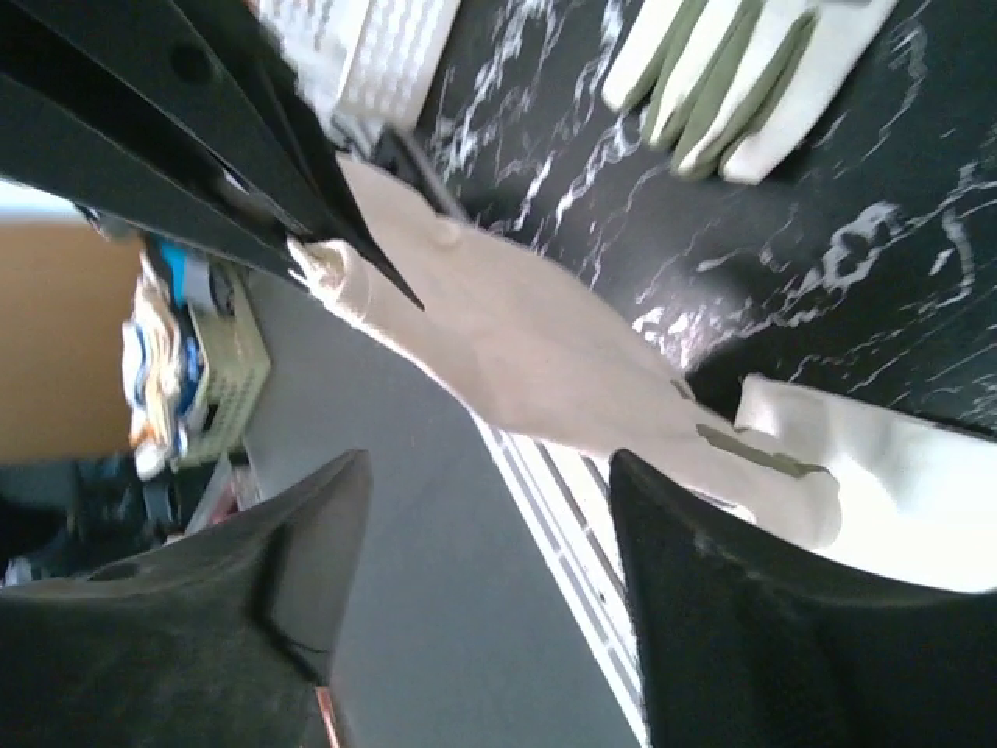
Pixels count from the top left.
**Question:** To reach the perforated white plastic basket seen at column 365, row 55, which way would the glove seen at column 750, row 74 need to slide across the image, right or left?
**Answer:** Left.

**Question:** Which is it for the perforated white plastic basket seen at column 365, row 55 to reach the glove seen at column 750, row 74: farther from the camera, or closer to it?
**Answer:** Closer.

